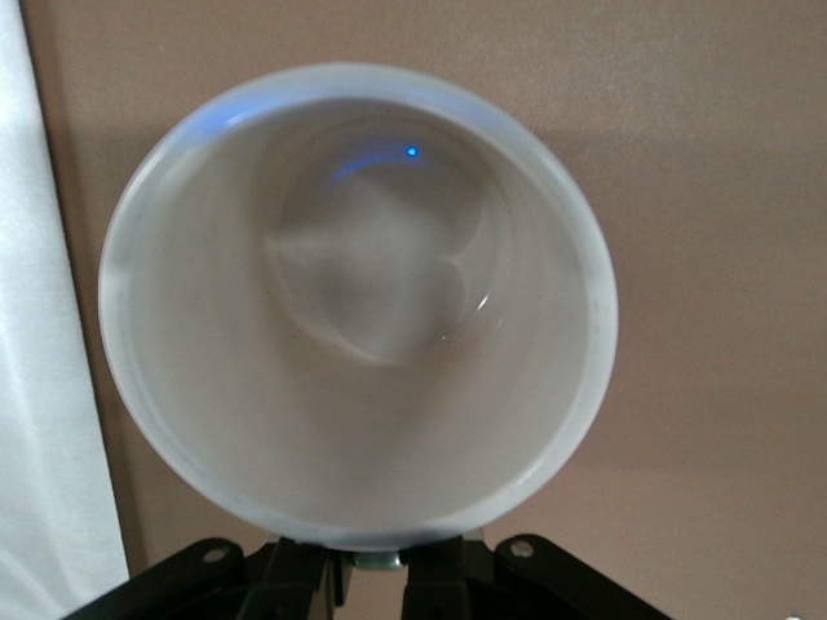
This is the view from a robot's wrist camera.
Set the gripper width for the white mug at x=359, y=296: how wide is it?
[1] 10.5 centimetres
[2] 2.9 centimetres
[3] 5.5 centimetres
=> [1]
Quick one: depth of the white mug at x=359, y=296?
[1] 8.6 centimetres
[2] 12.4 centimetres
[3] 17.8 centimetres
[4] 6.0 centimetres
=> [3]
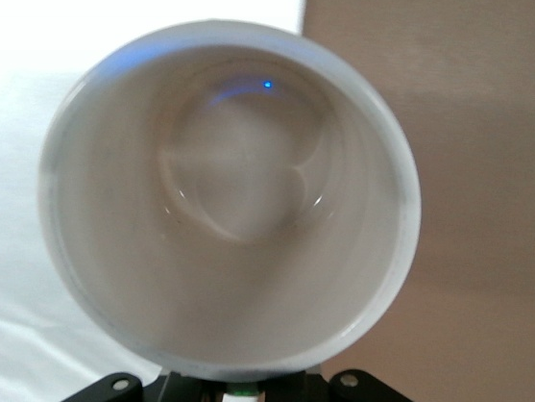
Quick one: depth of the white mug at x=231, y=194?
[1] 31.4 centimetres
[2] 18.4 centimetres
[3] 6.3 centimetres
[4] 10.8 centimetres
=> [2]
